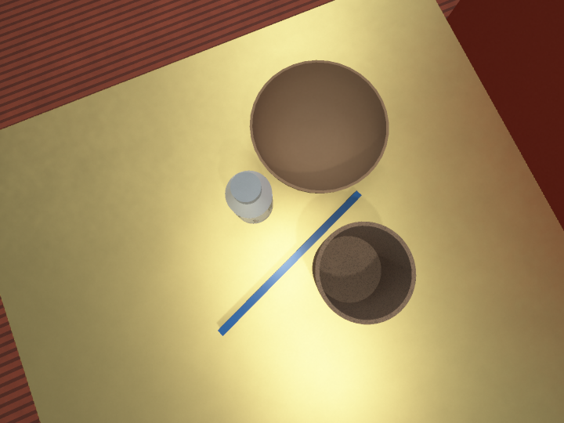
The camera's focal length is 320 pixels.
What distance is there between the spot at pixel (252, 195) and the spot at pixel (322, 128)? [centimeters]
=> 17.2
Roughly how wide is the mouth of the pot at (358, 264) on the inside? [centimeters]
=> 9.4
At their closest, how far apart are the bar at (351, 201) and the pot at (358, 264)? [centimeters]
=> 0.6
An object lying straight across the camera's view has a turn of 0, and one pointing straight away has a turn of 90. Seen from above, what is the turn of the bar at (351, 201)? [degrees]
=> 45
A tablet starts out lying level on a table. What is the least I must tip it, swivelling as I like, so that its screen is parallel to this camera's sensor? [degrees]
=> 8
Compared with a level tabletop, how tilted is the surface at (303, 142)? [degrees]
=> 0
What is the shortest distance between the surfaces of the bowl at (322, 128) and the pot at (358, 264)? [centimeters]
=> 4.0
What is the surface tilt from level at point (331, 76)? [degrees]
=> 70
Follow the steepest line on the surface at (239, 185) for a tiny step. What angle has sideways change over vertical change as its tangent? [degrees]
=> 90
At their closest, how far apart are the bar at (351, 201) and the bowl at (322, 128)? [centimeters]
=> 2.1
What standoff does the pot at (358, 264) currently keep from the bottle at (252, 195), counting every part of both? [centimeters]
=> 6.9
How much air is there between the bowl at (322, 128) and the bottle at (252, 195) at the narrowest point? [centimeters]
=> 0.9
